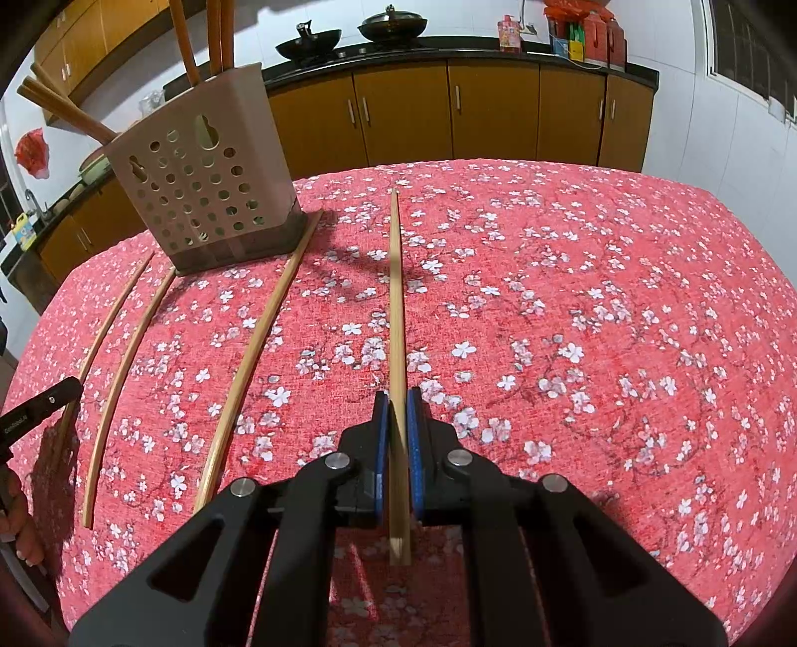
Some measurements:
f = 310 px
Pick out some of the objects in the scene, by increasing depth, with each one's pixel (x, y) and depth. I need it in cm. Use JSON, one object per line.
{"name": "beige plastic utensil holder", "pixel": [206, 172], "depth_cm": 16.3}
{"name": "wooden cabinet", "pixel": [572, 102], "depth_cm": 97.9}
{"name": "wooden cabinet", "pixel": [494, 105], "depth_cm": 103.8}
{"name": "wooden cabinet", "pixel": [404, 110], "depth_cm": 105.9}
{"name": "wooden cabinet", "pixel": [318, 123], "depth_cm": 106.6}

